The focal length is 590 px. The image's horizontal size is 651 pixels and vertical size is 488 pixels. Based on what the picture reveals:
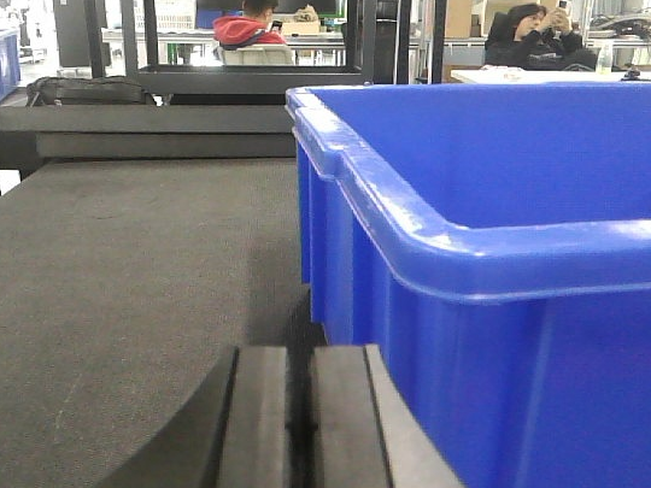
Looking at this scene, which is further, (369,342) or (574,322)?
(369,342)

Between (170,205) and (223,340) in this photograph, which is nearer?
(223,340)

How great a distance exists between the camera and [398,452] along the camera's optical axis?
78 millimetres

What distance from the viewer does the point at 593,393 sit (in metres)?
0.212

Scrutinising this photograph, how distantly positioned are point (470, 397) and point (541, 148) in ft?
1.182

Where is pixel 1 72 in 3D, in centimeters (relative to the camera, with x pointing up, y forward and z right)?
(38.7, 129.9, -73.1)

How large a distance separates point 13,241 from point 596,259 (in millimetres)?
606

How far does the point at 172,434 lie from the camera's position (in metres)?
0.080

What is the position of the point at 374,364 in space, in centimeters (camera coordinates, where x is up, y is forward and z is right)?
(-1.9, 9.7, 0.8)

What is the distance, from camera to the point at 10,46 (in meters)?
1.368

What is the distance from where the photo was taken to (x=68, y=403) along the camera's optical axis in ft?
1.258

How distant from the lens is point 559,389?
209mm

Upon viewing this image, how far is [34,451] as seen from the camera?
1.128 ft

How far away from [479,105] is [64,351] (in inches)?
14.90

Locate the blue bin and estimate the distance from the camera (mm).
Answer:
(522, 348), 201 mm

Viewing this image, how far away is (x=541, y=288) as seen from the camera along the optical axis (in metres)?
0.181

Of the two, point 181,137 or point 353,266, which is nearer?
point 353,266

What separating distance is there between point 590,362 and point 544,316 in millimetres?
27

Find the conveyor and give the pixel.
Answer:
(89,299)
